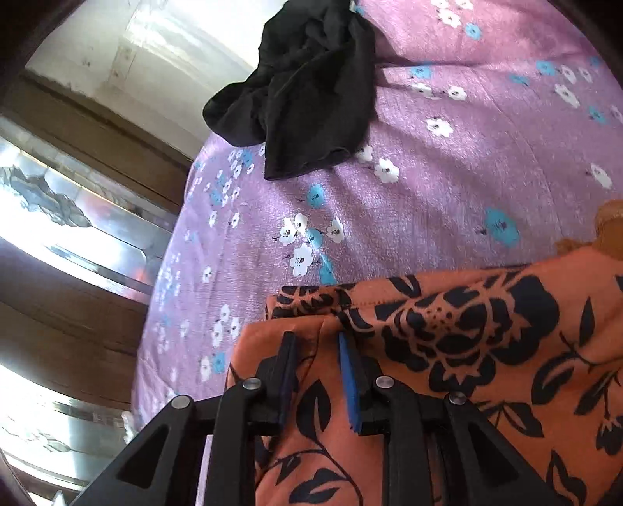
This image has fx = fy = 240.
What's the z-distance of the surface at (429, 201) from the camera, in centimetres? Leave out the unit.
13.1
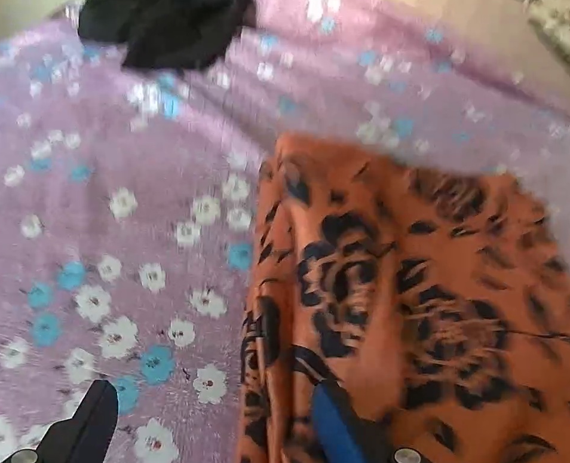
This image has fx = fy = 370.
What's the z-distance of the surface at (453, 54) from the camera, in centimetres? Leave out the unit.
49.0
